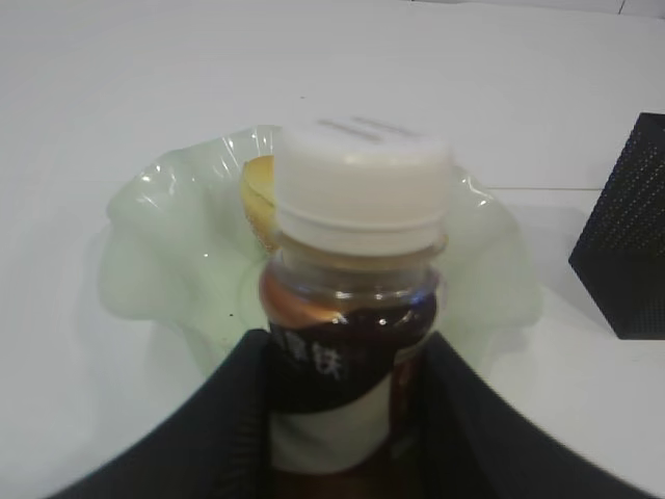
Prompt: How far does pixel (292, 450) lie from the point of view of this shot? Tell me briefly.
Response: 9.4 centimeters from the camera.

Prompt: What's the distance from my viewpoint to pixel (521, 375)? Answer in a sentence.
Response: I'd estimate 27.0 centimeters.

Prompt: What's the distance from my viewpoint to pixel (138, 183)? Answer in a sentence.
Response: It's roughly 27.0 centimeters from the lens.

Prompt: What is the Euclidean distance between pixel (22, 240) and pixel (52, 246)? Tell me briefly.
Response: Just about 1.9 centimeters.

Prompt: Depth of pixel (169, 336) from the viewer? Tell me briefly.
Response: 26.6 centimeters, roughly.

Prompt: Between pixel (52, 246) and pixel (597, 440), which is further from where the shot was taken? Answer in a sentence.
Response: Pixel (52, 246) is farther.

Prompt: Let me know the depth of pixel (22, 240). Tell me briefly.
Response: 31.1 centimeters from the camera.

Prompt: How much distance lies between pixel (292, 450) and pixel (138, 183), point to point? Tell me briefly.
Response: Just about 21.1 centimeters.

